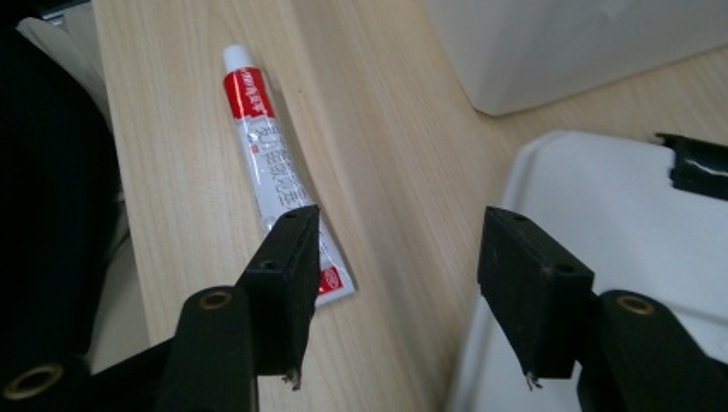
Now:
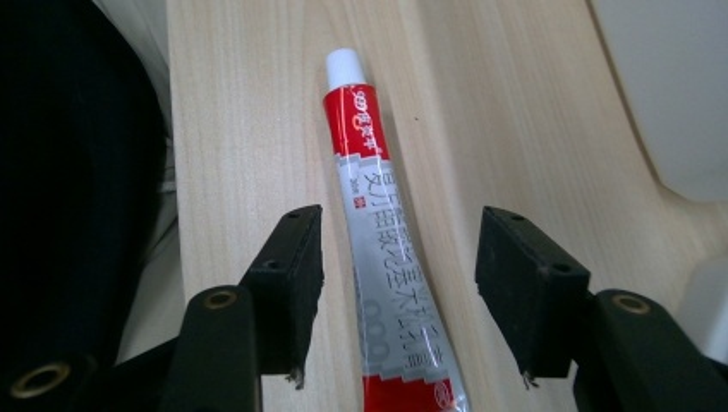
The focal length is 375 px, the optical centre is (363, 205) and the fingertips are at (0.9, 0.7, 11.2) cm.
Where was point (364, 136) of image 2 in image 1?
[253, 103]
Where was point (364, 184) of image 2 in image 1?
[257, 137]
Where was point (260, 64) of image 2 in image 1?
[177, 69]
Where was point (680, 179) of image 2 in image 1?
[479, 96]
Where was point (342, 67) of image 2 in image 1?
[235, 57]
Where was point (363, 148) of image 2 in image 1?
[253, 111]
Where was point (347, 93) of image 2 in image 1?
[238, 74]
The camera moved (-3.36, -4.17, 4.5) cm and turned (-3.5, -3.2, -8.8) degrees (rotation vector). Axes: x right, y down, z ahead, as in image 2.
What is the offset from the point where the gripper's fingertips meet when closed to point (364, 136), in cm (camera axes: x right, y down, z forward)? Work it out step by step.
Same point in image 1: (253, 103)
Lens distortion: small
With the camera's turn undone = (253, 103) rotated by (3.5, 3.2, 8.8) degrees = (292, 65)
Shift in x = 292 − 364 = -72 px
Pixels from centre = 292 − 363 = -71 px
Depth = (focal length × move right − pixels from centre × move ahead) ÷ shift = (375 × (-3.36) − (-71) × 4.5) ÷ (-72) = (-1260 − (-319.5)) ÷ (-72) = -940.5 ÷ (-72) = 13.1 cm
Right of the camera = (x − centre x) × depth ÷ focal length = (364 − 363) × 13.1 ÷ 375 = 0.0 cm
Down from the camera = (y − centre y) × depth ÷ focal length = (136 − 205) × 13.1 ÷ 375 = -2.4 cm
From the fingertips = (right, down, depth) − fingertips = (0.0, -2.4, 13.1) − (0.9, 0.7, 11.2) = (-0.9, -3.1, 1.9) cm
Between the fingers? no
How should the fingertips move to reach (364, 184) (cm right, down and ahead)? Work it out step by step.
Same point in image 1: (257, 137)
Lens distortion: small
With the camera's turn undone = (257, 137) rotated by (3.5, 3.2, 8.8) degrees = (291, 100)
Shift in y = 100 − 184 = -84 px
Pixels from centre = 100 − 205 = -105 px
Depth = (focal length × move down − pixels from centre × move ahead) ÷ shift = (375 × (-4.17) − (-105) × 4.5) ÷ (-84) = (-1563.75 − (-472.5)) ÷ (-84) = -1091.25 ÷ (-84) = 13.0 cm
Right of the camera = (x − centre x) × depth ÷ focal length = (364 − 363) × 13.0 ÷ 375 = 0.0 cm
Down from the camera = (y − centre y) × depth ÷ focal length = (184 − 205) × 13.0 ÷ 375 = -0.7 cm
From the fingertips = (right, down, depth) − fingertips = (0.0, -0.7, 13.0) − (0.9, 0.7, 11.2) = (-0.9, -1.4, 1.8) cm
Between the fingers? no
